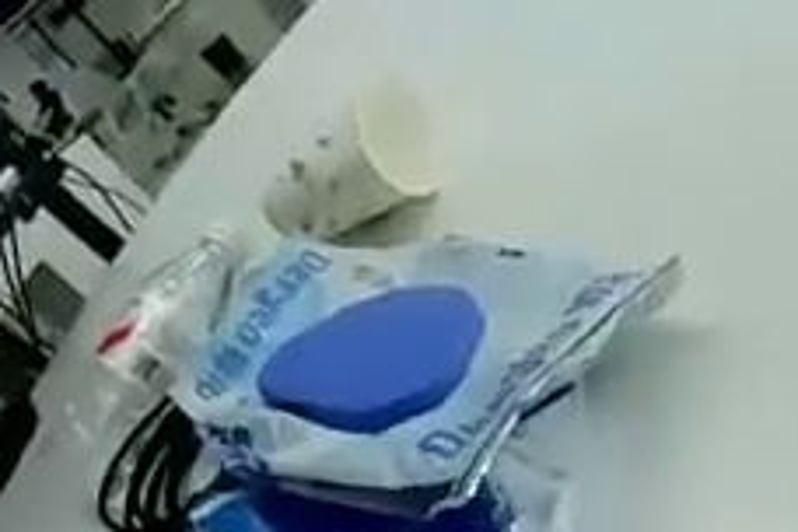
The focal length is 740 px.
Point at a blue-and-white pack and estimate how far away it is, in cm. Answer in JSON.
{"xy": [369, 379], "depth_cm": 23.7}
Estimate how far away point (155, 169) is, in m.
4.27
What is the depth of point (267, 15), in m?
3.94
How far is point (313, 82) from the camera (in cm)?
65.3
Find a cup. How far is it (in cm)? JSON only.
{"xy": [369, 162], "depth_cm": 33.1}
